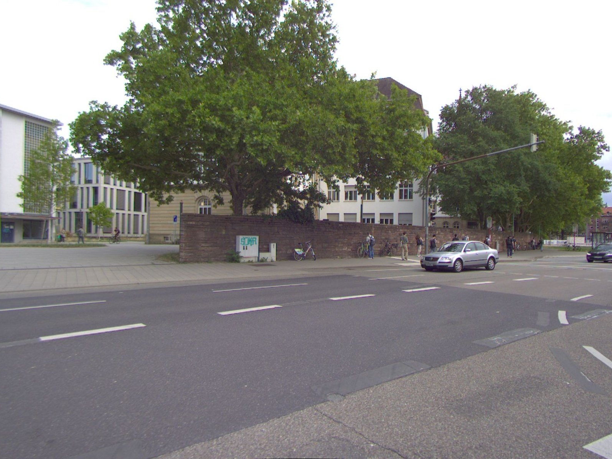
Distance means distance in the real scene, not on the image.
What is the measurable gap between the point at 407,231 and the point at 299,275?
59.6 ft

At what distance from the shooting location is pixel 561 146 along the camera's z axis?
145 feet

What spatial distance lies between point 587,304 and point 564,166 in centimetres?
3931

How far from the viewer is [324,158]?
642 inches

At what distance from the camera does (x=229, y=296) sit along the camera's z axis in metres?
8.78

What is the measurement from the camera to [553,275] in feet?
44.5

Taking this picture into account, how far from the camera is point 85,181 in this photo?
199 feet

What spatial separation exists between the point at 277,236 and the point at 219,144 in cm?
709

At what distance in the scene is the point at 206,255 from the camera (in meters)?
18.6

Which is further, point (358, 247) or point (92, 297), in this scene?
point (358, 247)

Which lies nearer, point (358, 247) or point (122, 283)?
point (122, 283)

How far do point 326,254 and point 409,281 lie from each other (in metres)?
11.9

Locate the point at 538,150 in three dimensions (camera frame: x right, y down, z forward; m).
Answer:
(23.05, -7.50, 37.52)

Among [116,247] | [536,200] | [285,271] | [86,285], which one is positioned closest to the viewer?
[86,285]

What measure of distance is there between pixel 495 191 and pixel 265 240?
23386mm

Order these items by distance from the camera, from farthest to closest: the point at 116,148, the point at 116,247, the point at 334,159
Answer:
the point at 116,247, the point at 116,148, the point at 334,159

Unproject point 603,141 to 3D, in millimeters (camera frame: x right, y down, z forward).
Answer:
(32095, -9089, 40884)

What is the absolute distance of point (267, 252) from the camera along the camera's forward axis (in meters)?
20.4

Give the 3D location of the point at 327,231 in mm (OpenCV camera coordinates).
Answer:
(1378, 103, 23972)

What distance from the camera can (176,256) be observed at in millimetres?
18474

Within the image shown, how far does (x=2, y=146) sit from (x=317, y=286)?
136ft

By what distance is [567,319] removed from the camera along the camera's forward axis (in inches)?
252

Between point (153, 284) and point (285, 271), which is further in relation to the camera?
point (285, 271)
